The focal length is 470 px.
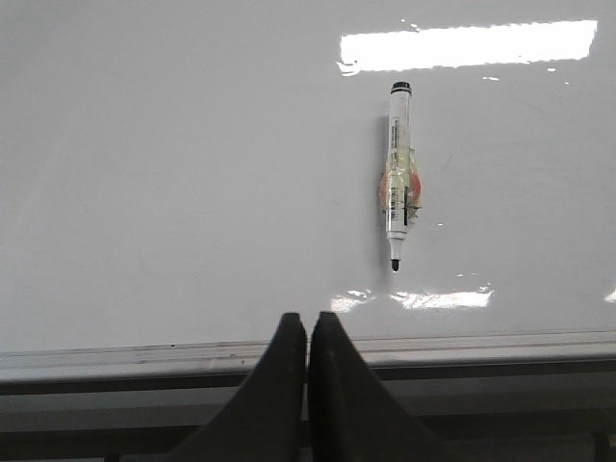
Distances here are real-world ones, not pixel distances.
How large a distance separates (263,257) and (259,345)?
60 mm

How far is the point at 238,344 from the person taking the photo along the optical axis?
32.6 centimetres

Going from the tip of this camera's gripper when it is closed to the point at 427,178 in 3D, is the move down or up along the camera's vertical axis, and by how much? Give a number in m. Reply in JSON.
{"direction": "up", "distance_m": 0.058}

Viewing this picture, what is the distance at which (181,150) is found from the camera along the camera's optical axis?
1.186 feet

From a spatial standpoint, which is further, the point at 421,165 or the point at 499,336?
the point at 421,165

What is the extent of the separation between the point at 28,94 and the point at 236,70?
161mm

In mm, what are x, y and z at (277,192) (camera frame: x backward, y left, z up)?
(-354, 23, 14)

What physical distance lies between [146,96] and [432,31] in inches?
9.27

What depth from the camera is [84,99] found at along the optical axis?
14.63 inches

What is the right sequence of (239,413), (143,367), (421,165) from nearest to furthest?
1. (239,413)
2. (143,367)
3. (421,165)

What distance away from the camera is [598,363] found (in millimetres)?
328

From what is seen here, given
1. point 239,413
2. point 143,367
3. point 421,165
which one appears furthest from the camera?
point 421,165

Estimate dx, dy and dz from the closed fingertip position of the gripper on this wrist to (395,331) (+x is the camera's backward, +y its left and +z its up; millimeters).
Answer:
(-213, -60, -50)

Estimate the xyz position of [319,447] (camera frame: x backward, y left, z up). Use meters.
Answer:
(-0.090, -0.002, -0.044)

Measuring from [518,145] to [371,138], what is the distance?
0.368ft

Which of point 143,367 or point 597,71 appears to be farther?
point 597,71

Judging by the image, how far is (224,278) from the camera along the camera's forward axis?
33.7 cm

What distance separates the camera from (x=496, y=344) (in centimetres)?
32.9

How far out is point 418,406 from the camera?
0.347 metres

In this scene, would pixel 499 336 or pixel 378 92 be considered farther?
pixel 378 92

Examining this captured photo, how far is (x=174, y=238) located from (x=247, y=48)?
0.164 m

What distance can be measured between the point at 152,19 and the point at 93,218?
0.556 ft

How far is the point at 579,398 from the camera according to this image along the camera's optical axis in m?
0.352

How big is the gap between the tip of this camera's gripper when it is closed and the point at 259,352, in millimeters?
220

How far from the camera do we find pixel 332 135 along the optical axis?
366 millimetres

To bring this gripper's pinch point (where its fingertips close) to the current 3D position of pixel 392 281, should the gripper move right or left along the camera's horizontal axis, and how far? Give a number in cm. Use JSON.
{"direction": "right", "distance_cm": 6.0}

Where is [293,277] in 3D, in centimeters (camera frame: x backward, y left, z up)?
(-33.8, 1.1, -4.7)
